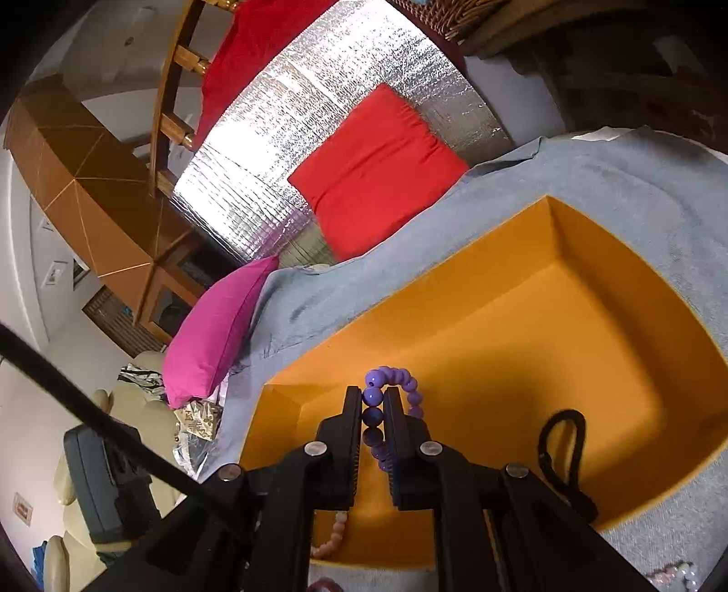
**Question:** Need the camera-distance difference: the surface at (186, 404) minus the surface at (574, 151).
1) 628 mm 2) 175 mm 3) 268 mm 4) 410 mm
**Answer:** 4

**Question:** the surface at (459, 149) further than 1000 mm from cam
1) Yes 2) No
**Answer:** 2

**Question:** Tell me how far into the scene the surface at (370, 215) sits, measured from the camera.
1) 293 mm 2) 621 mm
**Answer:** 2

